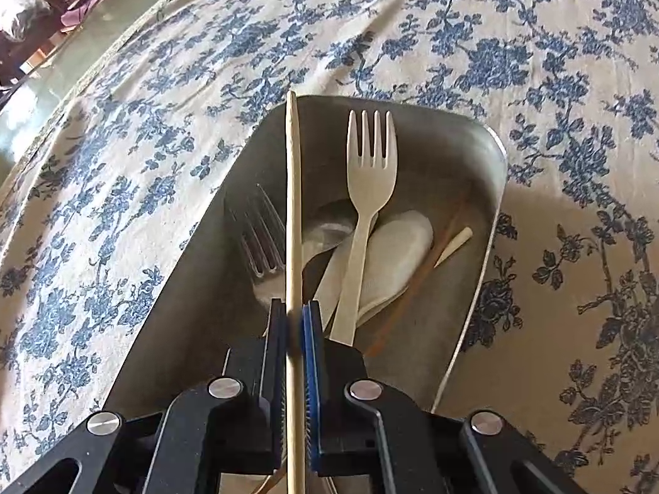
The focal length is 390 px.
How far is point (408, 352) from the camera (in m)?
0.165
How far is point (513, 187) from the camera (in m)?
0.188
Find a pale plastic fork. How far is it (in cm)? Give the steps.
Pixel: (371, 172)
Opposite edges: (359, 301), (375, 111)
Size in the image = sqrt((375 - 359)^2 + (301 - 111)^2) = 191 px
Actual size ≈ 8.9 cm
Distance = focal length * actual size / size in the image = 390 * 8.9 / 191 = 18.2 cm
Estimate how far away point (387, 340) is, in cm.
17.1
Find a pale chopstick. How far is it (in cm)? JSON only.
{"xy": [294, 200], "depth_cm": 15.1}
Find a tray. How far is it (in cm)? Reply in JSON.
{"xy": [451, 160], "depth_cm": 17.6}
